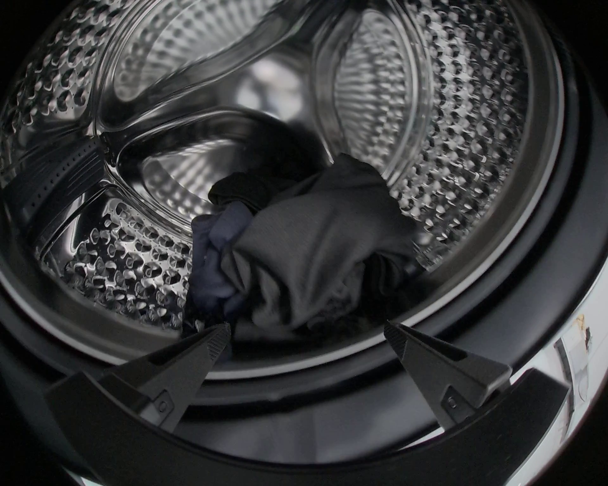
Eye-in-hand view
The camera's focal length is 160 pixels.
<question>How far from the surface at (395, 369) is the surface at (350, 114)?</question>
<answer>271mm</answer>
<question>In this picture, how far from the camera is the surface at (350, 114)?</question>
<answer>180mm</answer>
<question>Can you tell how far the surface at (370, 378) is from the camera?</question>
<answer>77mm</answer>
<question>So how far away from us is the surface at (192, 157) in this picture?</question>
<answer>175mm</answer>
<question>Is the surface at (216, 240) more than 150mm from where the picture was taken?</question>
<answer>no</answer>
<question>How far does the camera sit from the surface at (282, 136)?</question>
<answer>181mm</answer>
<question>distance the surface at (216, 240) and the surface at (153, 266)</question>
<answer>148mm</answer>
